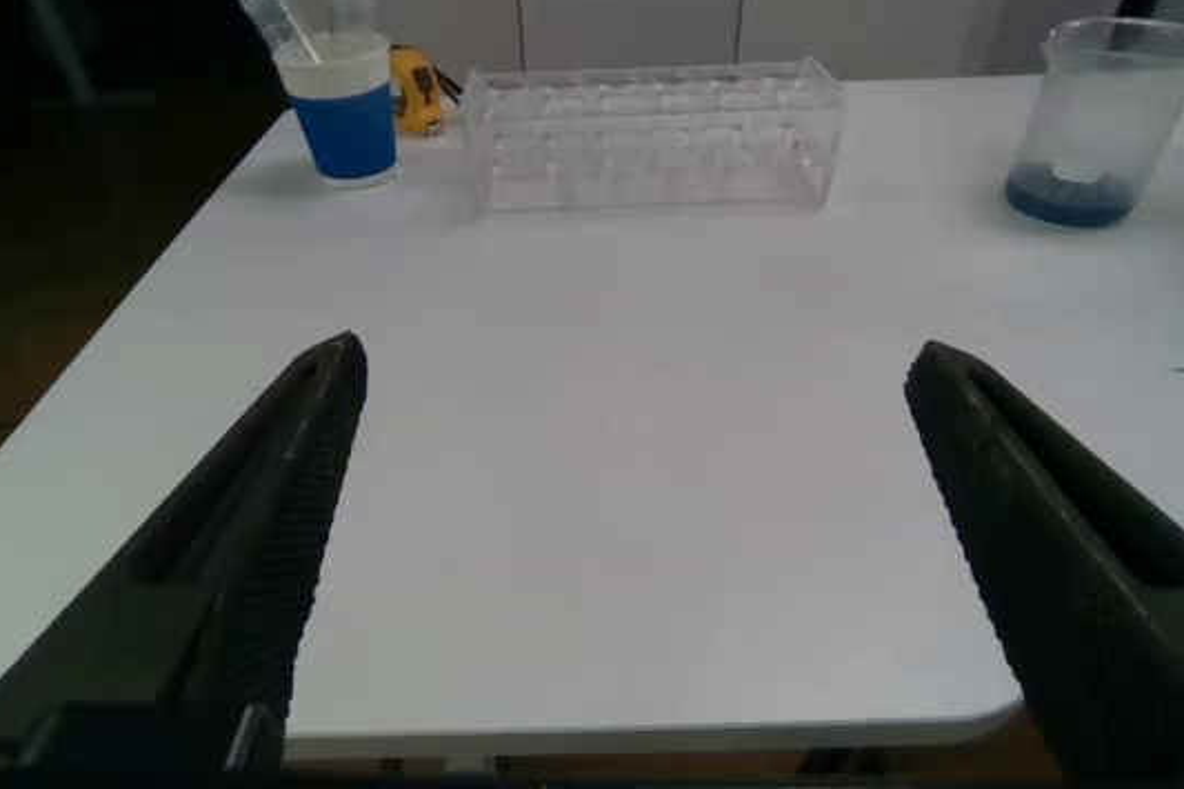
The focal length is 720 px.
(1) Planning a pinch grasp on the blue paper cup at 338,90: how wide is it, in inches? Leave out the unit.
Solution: 2.5
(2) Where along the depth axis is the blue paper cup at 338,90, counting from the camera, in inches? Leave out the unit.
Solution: 18.7
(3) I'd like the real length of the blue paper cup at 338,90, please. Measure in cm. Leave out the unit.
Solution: 10.1
